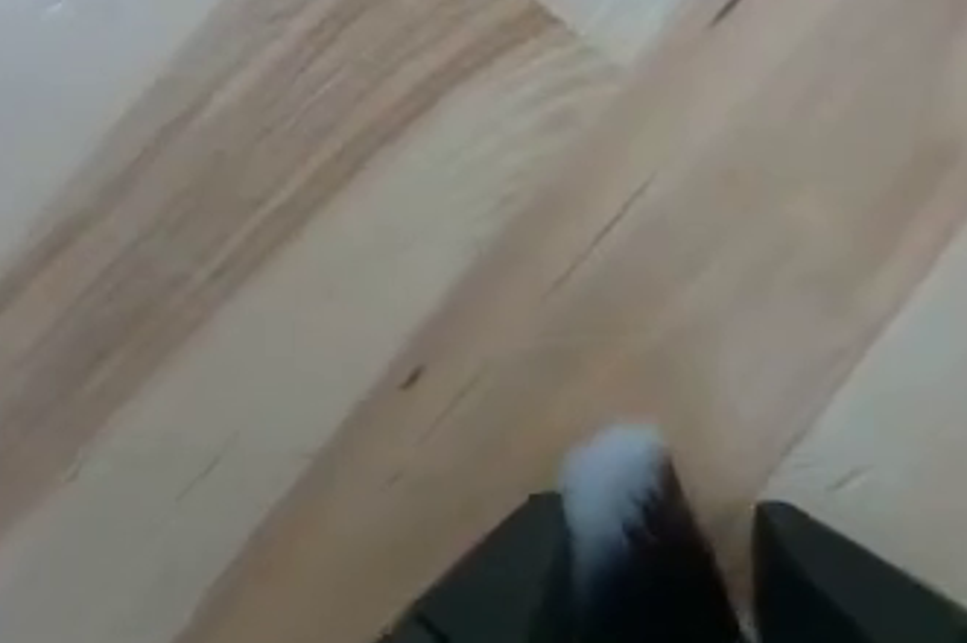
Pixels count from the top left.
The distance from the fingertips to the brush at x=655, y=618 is 1.0 centimeters.
